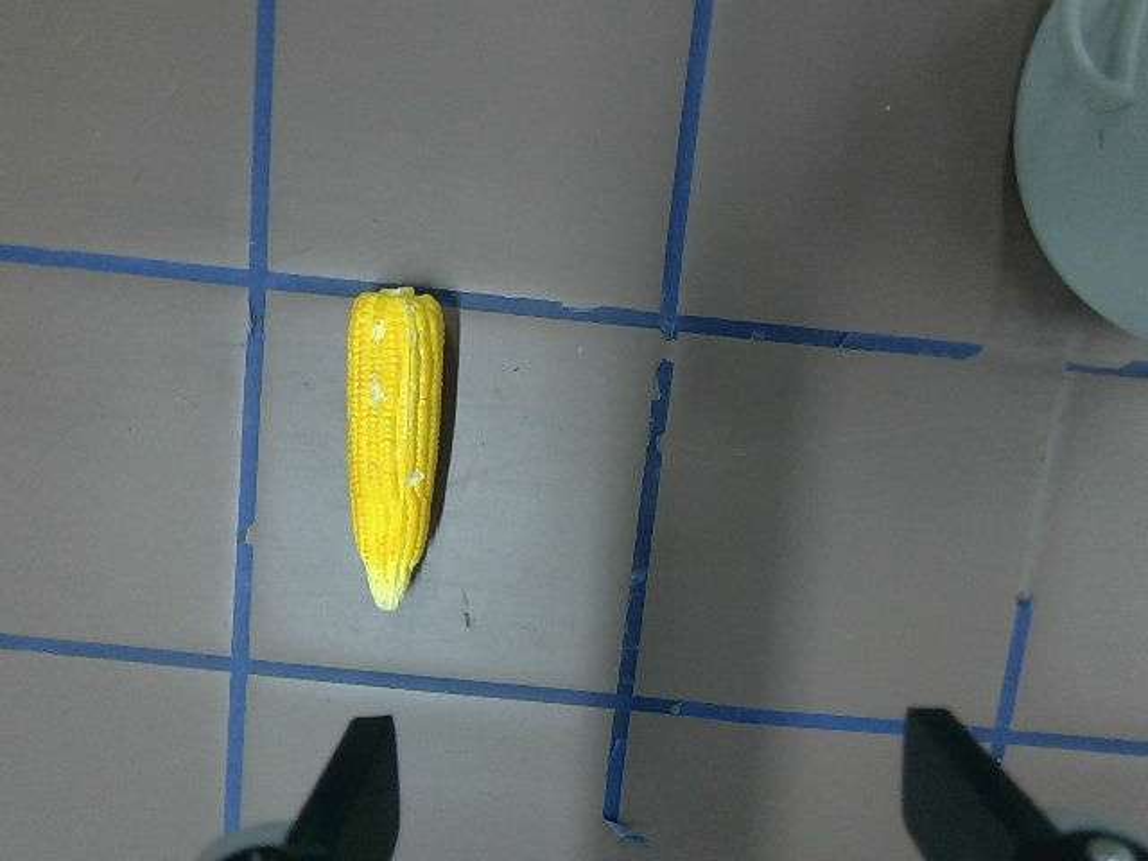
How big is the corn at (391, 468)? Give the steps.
Actual size ≈ 18.8 cm
Edge pixels: (388, 609), (397, 289)
Size in pixels = √((397 - 388)² + (609 - 289)²) = 320 px
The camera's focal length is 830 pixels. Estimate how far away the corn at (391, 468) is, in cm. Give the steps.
Depth = focal length · actual size / size in pixels = 830 · 18.8 / 320 = 48.8 cm
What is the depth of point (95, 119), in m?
0.465
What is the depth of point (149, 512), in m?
0.503
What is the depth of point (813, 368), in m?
0.488
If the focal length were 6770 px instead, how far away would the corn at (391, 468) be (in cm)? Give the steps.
Depth = focal length · actual size / size in pixels = 6770 · 18.8 / 320 = 397.7 cm
